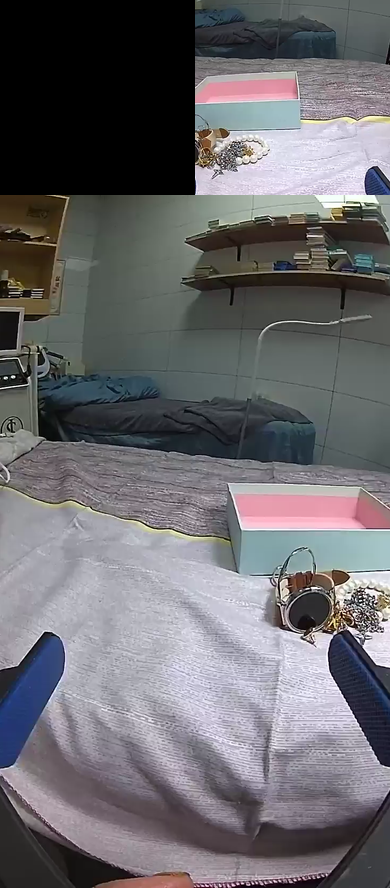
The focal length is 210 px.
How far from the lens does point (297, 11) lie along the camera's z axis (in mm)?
1776

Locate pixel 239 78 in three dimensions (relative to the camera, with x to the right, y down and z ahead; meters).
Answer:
(-0.112, -0.040, 0.439)

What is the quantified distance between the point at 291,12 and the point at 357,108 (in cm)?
164.8

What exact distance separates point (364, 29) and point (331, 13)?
0.304m

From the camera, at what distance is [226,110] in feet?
1.004

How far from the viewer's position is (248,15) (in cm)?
216.8

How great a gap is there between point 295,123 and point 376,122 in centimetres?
13.1

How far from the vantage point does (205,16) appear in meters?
1.795

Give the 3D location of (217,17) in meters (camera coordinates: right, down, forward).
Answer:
(-0.720, -0.789, 1.863)

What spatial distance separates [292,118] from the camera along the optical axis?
31.4 centimetres

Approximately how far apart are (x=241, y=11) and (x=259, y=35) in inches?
51.58

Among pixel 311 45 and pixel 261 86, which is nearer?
pixel 261 86

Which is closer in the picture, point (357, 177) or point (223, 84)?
point (357, 177)

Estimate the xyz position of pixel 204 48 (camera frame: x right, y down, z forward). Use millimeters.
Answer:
(-687, -392, 1521)

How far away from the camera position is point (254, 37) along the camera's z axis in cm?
115.9

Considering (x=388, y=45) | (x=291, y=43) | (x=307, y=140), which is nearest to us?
(x=307, y=140)

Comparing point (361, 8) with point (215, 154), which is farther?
point (361, 8)

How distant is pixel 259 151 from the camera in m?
0.271

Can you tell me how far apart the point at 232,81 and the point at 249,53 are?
81.2cm

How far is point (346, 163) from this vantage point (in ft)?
0.767

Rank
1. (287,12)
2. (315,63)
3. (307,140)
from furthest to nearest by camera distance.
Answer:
(287,12) > (315,63) > (307,140)

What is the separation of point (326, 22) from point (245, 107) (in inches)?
59.52

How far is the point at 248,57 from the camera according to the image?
4.025ft
